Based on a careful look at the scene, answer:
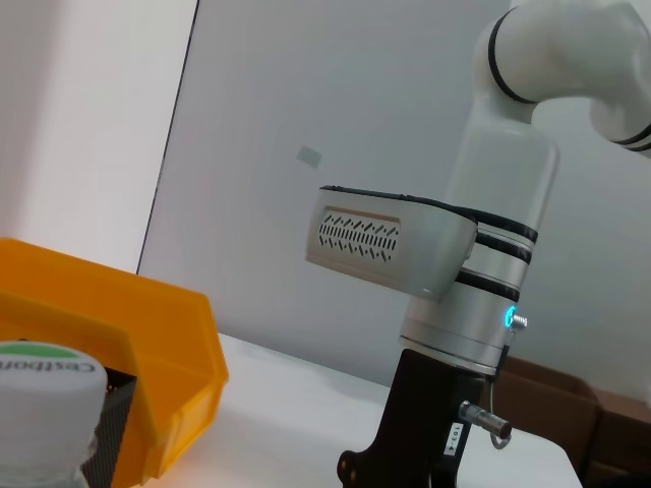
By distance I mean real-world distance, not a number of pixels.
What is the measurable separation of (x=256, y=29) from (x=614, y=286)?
220.4cm

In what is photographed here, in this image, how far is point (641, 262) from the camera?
2521 mm

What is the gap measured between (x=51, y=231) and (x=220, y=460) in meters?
0.319

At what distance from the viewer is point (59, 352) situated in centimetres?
15.7

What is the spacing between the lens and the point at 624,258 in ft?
8.291

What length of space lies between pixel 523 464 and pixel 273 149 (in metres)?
0.488

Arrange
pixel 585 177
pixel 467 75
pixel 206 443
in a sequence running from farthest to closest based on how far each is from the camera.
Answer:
pixel 585 177
pixel 467 75
pixel 206 443

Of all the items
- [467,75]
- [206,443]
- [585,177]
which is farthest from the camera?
[585,177]

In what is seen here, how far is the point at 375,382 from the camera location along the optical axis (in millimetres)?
854

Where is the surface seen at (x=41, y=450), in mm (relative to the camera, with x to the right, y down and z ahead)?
(-61, 45, 138)

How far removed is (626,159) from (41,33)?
7.842ft

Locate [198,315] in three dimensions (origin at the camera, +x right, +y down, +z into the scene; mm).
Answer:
(-97, 56, 504)

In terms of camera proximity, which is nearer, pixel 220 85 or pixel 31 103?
pixel 31 103

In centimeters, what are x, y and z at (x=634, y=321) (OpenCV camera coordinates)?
(129.3, 30.8, 256.8)

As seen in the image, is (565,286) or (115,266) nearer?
(115,266)

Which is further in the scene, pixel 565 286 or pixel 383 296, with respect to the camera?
pixel 565 286

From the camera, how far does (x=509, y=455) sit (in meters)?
0.668

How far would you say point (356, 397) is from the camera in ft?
2.380

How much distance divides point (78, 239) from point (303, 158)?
302 mm

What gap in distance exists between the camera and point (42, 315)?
382 millimetres

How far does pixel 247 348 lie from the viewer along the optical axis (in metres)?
0.806

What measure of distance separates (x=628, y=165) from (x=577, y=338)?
73.2 cm

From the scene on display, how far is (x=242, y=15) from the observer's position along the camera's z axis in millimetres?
822
